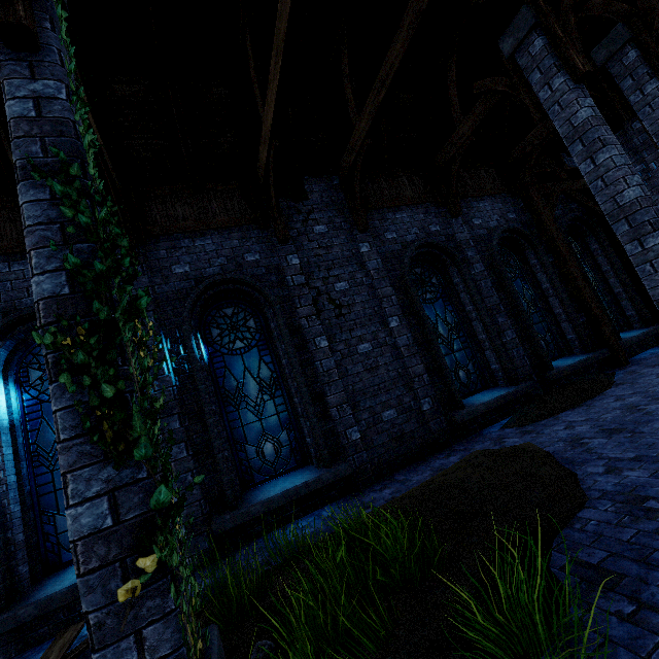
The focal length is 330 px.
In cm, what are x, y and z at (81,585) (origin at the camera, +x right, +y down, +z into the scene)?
(-145, 150, 193)

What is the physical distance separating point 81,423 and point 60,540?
473cm

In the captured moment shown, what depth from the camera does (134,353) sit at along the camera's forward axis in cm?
253

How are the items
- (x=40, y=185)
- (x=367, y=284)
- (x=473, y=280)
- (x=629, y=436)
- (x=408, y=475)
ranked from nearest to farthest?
(x=40, y=185)
(x=629, y=436)
(x=408, y=475)
(x=367, y=284)
(x=473, y=280)

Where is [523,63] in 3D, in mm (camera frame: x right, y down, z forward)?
(3709, -5087, 6297)

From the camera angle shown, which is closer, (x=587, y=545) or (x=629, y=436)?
(x=587, y=545)

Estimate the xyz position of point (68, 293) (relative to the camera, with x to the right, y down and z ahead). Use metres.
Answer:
(-1.86, -0.25, 2.35)

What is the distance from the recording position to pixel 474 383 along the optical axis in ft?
27.1

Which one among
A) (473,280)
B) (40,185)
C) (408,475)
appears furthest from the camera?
(473,280)

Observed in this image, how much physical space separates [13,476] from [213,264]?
4614mm

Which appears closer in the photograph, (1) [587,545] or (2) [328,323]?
(1) [587,545]

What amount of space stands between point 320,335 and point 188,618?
16.9ft

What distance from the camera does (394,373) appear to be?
7.24 meters

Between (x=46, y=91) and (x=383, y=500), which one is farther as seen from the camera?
(x=383, y=500)

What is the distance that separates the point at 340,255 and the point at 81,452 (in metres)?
6.43

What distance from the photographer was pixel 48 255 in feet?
7.82

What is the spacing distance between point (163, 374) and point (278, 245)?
3.51 meters

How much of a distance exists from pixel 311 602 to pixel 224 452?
364 cm

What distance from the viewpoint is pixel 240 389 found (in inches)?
258

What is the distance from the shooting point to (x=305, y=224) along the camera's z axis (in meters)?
7.70

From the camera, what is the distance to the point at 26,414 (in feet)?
17.9

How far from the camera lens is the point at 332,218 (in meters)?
7.98

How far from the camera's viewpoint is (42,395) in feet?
18.3
